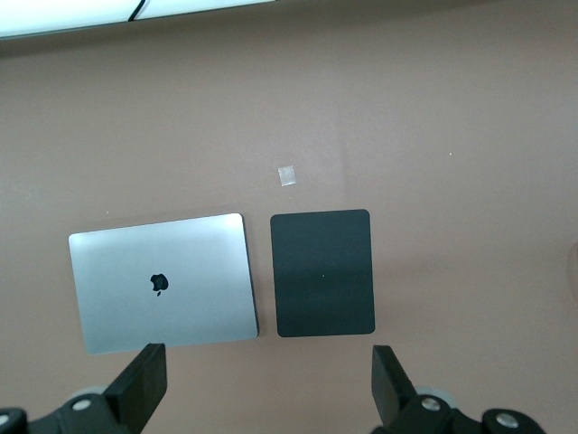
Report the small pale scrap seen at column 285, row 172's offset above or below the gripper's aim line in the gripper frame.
up by 105 mm
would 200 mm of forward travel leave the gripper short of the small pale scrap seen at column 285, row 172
yep
